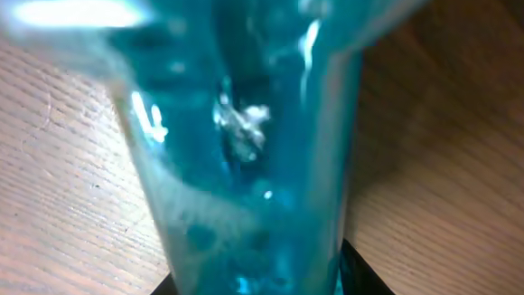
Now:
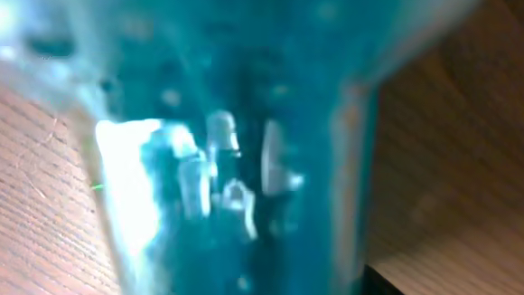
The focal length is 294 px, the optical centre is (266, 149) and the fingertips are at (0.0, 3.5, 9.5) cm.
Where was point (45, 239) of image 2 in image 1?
[59, 212]
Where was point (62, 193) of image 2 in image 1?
[67, 171]
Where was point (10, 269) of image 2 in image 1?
[32, 239]
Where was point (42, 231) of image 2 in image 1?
[54, 205]
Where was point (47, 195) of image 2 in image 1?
[53, 174]
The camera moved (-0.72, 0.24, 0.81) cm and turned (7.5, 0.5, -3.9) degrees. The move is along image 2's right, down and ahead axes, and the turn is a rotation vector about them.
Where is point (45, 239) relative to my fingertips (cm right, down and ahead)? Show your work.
Match in image 1: (59, 212)
Lens distortion: small
With the camera's turn undone = (59, 212) rotated by (-7.5, -0.5, 3.9) degrees = (43, 239)
Disparity in x = 43 − 45 = -2 px, too small to triangulate
Estimated depth ≈ 10.7 cm
Right of the camera = (x − centre x) × depth ÷ focal length = (45 − 266) × 10.7 ÷ 294 = -8.0 cm
Down from the camera = (y − centre y) × depth ÷ focal length = (239 − 149) × 10.7 ÷ 294 = 3.3 cm
From the fingertips = (right, down, depth) − fingertips = (-8.0, 3.3, 10.7) − (0.0, 3.5, 9.5) = (-8.0, -0.2, 1.2) cm
Between the fingers? no
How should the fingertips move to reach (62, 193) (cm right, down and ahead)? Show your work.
Match in image 1: (67, 171)
Lens distortion: small
With the camera's turn undone = (67, 171) rotated by (-7.5, -0.5, 3.9) degrees = (58, 196)
Disparity in x = 58 − 62 = -4 px, too small to triangulate
Estimated depth ≈ 9.7 cm
Right of the camera = (x − centre x) × depth ÷ focal length = (62 − 266) × 9.7 ÷ 294 = -6.7 cm
Down from the camera = (y − centre y) × depth ÷ focal length = (193 − 149) × 9.7 ÷ 294 = 1.5 cm
From the fingertips = (right, down, depth) − fingertips = (-6.7, 1.5, 9.7) − (0.0, 3.5, 9.5) = (-6.7, -2.0, 0.2) cm
Between the fingers? no
